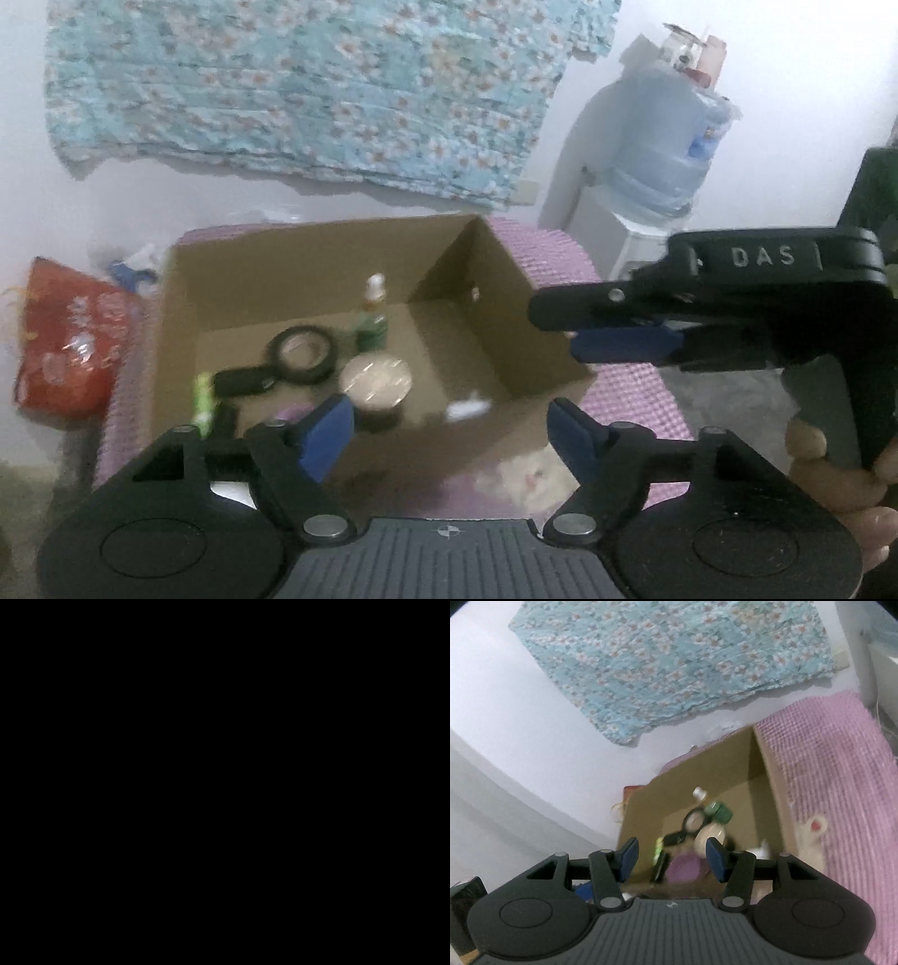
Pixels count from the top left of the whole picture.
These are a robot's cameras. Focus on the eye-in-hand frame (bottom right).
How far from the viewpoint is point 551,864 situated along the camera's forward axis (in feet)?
0.255

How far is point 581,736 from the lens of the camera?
998 mm

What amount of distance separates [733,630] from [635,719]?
678 mm

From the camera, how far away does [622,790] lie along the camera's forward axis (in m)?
1.099

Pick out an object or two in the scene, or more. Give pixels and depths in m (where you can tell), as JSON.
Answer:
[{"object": "purple lid", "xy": [684, 868], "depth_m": 0.362}, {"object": "magnifying glass", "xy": [694, 821]}, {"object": "bottle", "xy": [717, 811], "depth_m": 0.343}, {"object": "box", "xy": [643, 814], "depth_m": 0.461}, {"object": "mat", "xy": [842, 783], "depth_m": 0.242}]

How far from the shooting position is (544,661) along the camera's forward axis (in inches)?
30.56

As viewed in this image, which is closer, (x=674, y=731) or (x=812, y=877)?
(x=812, y=877)

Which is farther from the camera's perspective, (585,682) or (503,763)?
(585,682)

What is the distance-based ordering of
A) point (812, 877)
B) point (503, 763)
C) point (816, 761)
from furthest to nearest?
point (503, 763) → point (816, 761) → point (812, 877)

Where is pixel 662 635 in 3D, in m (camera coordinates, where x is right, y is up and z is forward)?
(-0.044, 0.607, 0.649)

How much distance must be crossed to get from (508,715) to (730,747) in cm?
96.1

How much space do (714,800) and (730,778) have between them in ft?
0.206

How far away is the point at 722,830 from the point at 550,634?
1.090 m

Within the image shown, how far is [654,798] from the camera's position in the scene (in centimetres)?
46.0

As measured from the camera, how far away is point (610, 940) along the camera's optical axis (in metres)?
0.041

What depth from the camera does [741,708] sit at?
887 mm

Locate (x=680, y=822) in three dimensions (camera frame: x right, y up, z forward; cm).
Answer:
(1.6, -6.6, 45.9)

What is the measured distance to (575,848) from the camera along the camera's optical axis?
112.9 centimetres
